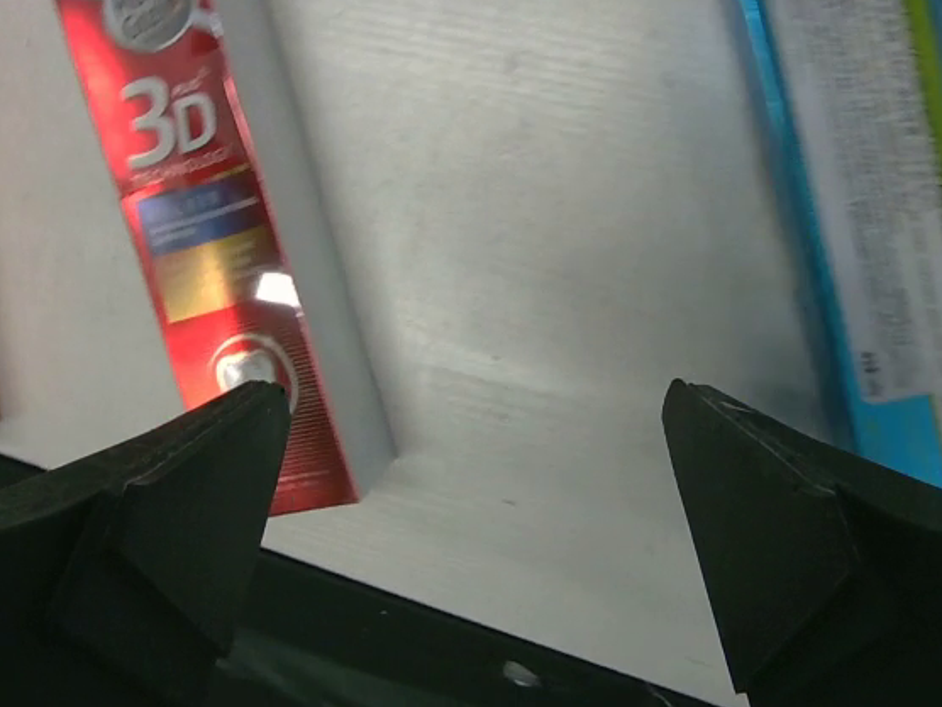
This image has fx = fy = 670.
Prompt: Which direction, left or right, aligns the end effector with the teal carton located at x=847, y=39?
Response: Right.

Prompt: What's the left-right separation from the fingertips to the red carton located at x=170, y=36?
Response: Left by 9.7 cm.

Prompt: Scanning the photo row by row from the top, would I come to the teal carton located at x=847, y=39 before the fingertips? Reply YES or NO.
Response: YES.

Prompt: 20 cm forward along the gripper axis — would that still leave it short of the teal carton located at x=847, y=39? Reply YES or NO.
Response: NO.

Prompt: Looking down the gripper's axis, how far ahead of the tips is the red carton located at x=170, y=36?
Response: 12.4 cm.

